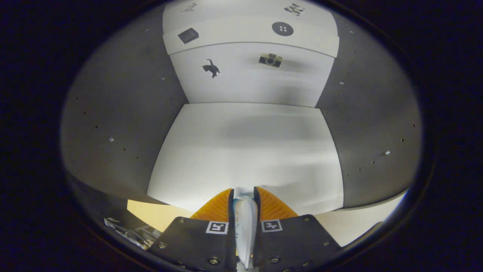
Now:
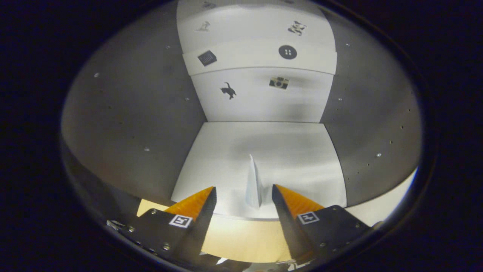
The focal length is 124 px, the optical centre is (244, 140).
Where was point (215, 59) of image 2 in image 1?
[197, 36]
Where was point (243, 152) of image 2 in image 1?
[229, 137]
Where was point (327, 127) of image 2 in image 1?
[324, 112]
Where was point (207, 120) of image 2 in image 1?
[188, 101]
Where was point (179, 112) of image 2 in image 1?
[155, 95]
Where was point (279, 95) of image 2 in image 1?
[271, 73]
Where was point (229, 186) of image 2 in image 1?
[212, 176]
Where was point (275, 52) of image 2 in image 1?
[268, 28]
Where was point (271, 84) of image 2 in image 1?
[261, 60]
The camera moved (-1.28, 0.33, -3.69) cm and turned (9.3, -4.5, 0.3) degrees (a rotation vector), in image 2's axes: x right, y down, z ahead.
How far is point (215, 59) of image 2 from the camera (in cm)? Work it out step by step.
Match in image 1: (197, 36)
Lens distortion: too large to triangulate
Depth ≈ 21.9 cm
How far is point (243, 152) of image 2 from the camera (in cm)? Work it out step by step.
Match in image 1: (229, 137)
Lens distortion: small
Corrected for the turn = (229, 137) rotated by (-9.3, 4.5, -0.3) degrees = (239, 157)
Shift in y = 157 - 152 = 5 px, too small to triangulate
Depth ≈ 25.4 cm
